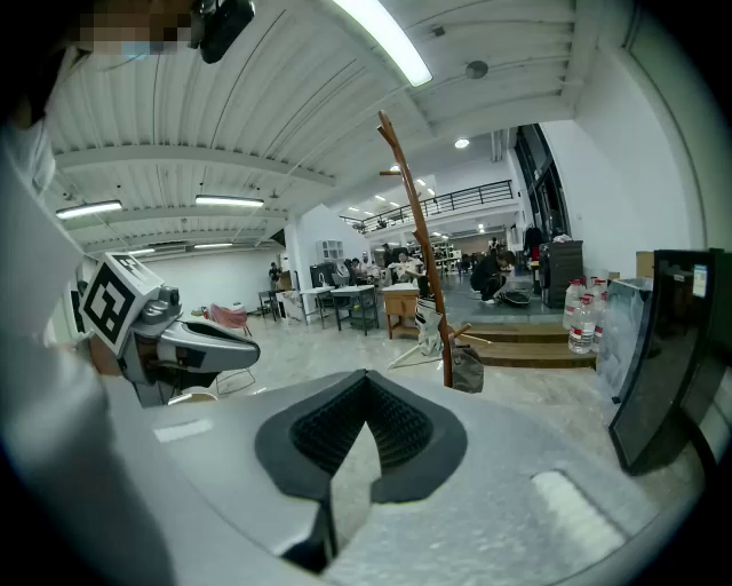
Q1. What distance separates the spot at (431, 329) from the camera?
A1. Close to 51 cm.

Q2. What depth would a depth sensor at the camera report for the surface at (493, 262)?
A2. It's roughly 228 cm from the lens.

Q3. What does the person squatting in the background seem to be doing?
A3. Working on something near the floor

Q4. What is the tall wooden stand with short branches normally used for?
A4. Hanging coats and bags

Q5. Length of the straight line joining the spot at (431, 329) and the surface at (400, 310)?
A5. ~177 cm

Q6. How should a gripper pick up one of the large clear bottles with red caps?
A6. Grip it firmly around the neck just below the cap and keep it upright while lifting.

